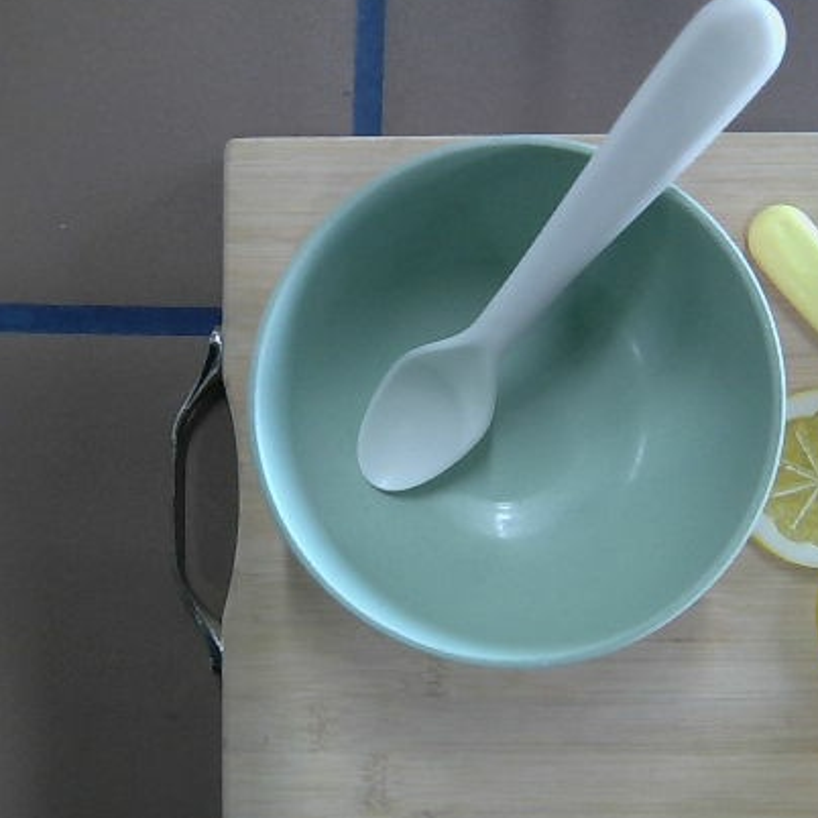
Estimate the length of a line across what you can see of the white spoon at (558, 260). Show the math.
True size ~ 16.0 cm
Edges: (368, 481), (774, 11)
Size in the image = sqrt((774 - 368)**2 + (481 - 11)**2) = 621 px
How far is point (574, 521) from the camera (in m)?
0.283
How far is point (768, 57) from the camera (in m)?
0.212
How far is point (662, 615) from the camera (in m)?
0.236
